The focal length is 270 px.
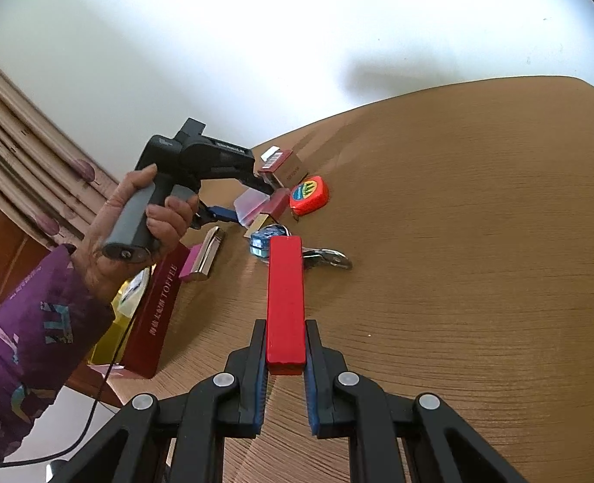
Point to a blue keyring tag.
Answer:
(266, 236)

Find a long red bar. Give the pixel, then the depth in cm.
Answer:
(285, 295), 10.2 cm

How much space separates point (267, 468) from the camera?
141mm

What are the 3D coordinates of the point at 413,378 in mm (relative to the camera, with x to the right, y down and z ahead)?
(72, 82, 136)

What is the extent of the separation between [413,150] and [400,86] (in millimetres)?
194

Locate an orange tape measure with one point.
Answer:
(309, 195)

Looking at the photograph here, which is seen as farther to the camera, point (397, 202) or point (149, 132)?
point (149, 132)

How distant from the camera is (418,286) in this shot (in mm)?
170

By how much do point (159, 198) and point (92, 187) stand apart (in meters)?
1.03

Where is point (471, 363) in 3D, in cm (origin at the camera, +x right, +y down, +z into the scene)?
(10.4, 6.9, 11.9)

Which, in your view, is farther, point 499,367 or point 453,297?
point 453,297

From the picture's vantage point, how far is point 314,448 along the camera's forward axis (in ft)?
0.46

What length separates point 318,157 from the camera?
0.37m

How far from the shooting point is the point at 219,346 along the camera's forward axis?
251 mm

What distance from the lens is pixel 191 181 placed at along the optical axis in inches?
10.66

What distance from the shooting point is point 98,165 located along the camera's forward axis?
0.87 m

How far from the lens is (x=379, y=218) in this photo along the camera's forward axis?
23.0 cm

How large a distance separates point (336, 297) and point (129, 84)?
722 mm

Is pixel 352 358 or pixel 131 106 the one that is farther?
pixel 131 106

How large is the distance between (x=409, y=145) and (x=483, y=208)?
130mm
